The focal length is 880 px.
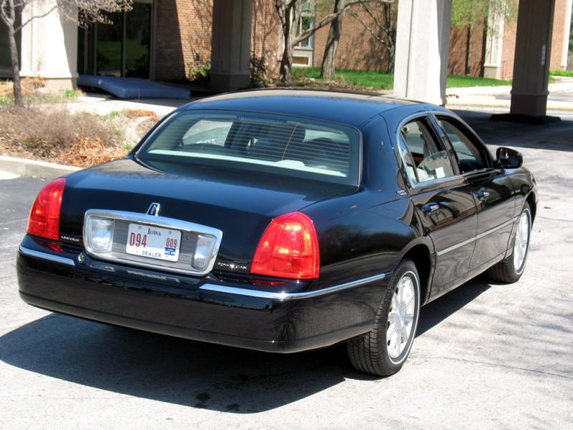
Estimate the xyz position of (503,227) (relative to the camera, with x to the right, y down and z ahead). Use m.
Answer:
(1.73, 0.10, 7.06)

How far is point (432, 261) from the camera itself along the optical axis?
18.6 feet

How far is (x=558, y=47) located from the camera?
62.8m

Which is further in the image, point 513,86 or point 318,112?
point 513,86

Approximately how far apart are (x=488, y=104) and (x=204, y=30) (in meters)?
10.9

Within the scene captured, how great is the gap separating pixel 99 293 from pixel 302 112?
1.79m

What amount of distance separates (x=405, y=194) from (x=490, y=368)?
125 centimetres

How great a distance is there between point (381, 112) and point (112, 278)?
6.91ft

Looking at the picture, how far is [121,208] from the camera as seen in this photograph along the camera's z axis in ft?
15.5

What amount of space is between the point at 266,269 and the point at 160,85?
78.3 ft

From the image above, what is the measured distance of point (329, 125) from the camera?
5.51 meters

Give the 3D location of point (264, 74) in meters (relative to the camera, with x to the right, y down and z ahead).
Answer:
(-0.87, -5.58, 35.25)

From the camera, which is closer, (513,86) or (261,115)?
(261,115)

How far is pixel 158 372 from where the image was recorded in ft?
17.1

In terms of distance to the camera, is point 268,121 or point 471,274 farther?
point 471,274

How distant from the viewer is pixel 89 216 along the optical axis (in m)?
4.81

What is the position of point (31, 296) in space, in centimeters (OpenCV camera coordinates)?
(-143, 46, 496)

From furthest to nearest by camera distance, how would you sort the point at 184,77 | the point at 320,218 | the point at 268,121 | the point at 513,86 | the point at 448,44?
1. the point at 184,77
2. the point at 513,86
3. the point at 448,44
4. the point at 268,121
5. the point at 320,218

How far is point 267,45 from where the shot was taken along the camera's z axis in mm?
36062

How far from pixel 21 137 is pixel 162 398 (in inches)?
350

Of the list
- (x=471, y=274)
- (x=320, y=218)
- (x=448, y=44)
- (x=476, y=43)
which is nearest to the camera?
(x=320, y=218)

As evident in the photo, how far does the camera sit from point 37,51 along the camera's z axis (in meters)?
23.2

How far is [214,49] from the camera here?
96.9 feet
